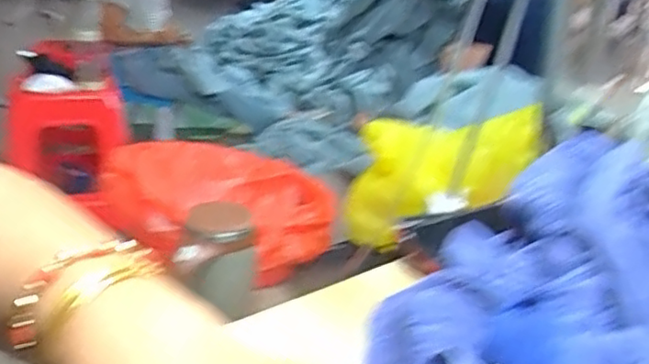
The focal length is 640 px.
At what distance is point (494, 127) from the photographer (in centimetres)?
90.6

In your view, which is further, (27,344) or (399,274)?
(399,274)

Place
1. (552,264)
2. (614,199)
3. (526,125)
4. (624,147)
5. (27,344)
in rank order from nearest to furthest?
(27,344) → (552,264) → (614,199) → (624,147) → (526,125)

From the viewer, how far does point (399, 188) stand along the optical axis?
2.860ft

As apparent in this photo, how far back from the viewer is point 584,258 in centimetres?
41.9

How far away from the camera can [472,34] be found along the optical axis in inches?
101.52

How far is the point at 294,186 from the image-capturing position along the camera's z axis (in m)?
0.89

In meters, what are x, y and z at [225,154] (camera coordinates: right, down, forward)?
(-0.145, -0.040, 0.934)

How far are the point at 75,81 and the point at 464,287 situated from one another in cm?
165.9

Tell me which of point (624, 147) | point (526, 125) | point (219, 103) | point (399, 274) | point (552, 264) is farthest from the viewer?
point (219, 103)

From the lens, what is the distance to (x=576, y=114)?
647 mm

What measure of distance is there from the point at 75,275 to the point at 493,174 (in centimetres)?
61.2

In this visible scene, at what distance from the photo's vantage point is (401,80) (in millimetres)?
2940

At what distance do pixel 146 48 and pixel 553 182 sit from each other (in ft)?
8.22

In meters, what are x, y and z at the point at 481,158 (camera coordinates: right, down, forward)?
(0.202, -0.031, 0.833)

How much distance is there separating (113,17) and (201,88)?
47.9 centimetres

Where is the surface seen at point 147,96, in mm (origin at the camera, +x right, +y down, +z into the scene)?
(-762, -367, 2739)

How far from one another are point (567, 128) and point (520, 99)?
1.643ft

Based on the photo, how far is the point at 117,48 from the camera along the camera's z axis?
2794mm

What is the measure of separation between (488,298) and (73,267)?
264 millimetres

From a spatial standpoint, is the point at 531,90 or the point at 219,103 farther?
the point at 219,103

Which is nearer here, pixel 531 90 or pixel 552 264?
pixel 552 264

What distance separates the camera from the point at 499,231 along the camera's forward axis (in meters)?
0.53
